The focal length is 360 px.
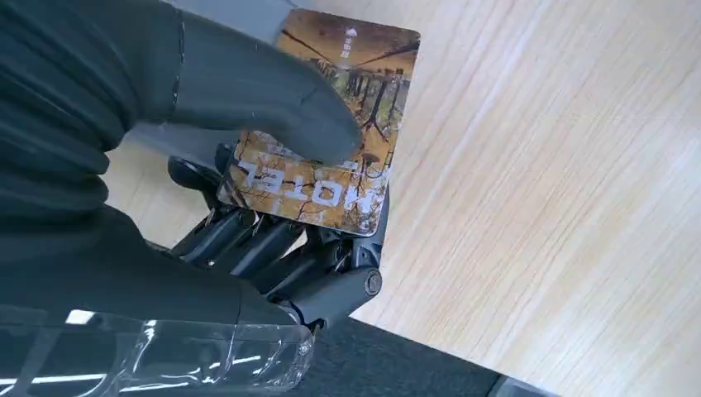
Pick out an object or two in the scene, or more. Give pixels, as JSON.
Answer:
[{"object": "card", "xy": [379, 112]}]

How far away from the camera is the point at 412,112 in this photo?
0.20 meters
